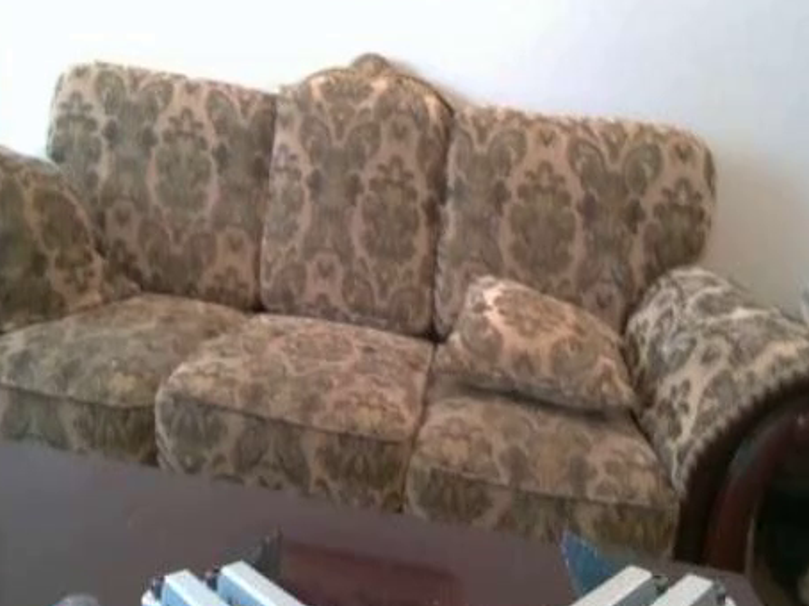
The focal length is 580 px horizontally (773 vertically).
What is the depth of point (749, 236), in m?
1.88
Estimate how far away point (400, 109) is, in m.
1.72
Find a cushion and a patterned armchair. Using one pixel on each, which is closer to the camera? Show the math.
Cushion: at (305, 405), depth ≈ 121.8 cm
Patterned armchair: at (302, 232), depth ≈ 176.8 cm
Compare the depths: 121.8 < 176.8
Closer: cushion
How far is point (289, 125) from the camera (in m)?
1.78
